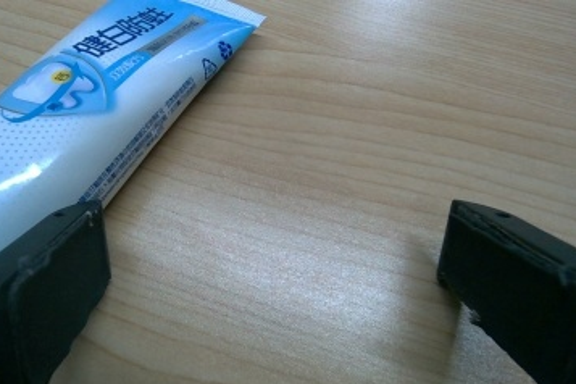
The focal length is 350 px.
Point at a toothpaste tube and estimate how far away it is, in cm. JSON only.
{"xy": [45, 154], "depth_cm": 8.6}
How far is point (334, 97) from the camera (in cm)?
12.8
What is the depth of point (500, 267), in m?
0.067
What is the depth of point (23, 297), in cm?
5.5
